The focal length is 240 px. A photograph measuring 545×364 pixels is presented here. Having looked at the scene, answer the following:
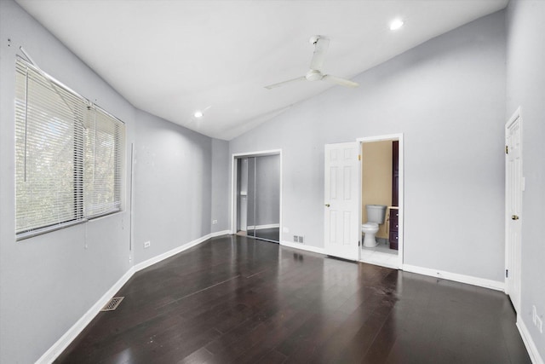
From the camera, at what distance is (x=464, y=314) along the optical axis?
2529 millimetres

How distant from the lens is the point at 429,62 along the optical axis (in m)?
3.60

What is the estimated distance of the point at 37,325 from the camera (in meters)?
1.73

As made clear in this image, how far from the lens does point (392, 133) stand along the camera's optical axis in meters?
3.90

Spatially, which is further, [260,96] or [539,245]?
[260,96]

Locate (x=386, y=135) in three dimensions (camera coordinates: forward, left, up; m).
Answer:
(3.97, -1.87, 0.76)

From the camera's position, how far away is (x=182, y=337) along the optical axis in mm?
2127

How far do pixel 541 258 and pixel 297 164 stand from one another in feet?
12.2

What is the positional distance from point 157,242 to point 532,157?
4762mm

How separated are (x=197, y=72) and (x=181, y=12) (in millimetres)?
995

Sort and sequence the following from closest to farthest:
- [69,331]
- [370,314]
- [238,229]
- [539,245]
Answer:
1. [539,245]
2. [69,331]
3. [370,314]
4. [238,229]

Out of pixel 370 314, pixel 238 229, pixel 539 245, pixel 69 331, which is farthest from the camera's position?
pixel 238 229

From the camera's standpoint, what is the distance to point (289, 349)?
1.97 m

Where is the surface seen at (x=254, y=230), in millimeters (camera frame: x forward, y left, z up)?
(5871, 445, -1181)

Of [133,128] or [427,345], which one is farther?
[133,128]

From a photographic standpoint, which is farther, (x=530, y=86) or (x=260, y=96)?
(x=260, y=96)

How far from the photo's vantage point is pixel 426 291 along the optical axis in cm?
304

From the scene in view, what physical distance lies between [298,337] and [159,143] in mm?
3624

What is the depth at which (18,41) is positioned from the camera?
5.23ft

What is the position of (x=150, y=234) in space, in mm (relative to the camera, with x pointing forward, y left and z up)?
(3969, 2010, -868)

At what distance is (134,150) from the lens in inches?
142

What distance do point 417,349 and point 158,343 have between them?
215 cm

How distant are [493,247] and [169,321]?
400cm
